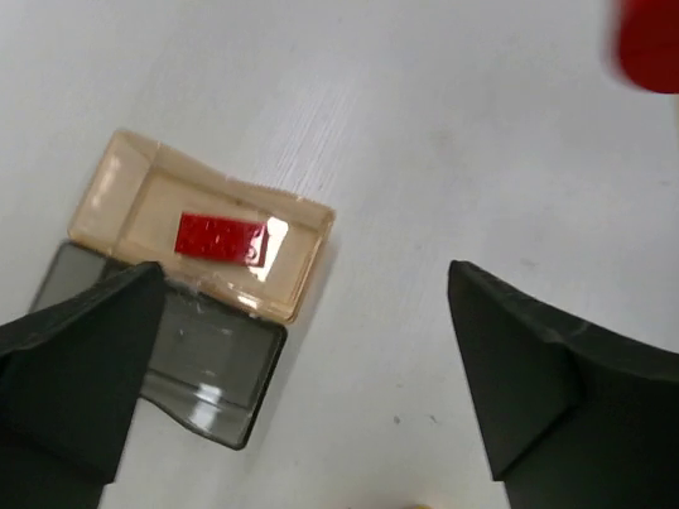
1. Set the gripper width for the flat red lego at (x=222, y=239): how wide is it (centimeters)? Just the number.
3.2
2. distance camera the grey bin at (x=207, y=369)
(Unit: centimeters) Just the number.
36.6
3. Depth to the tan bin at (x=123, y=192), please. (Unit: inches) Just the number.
14.2
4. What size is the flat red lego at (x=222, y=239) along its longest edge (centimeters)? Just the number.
6.6
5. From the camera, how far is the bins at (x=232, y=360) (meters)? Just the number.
0.368
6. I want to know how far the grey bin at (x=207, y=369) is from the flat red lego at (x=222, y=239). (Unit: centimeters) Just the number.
9.8
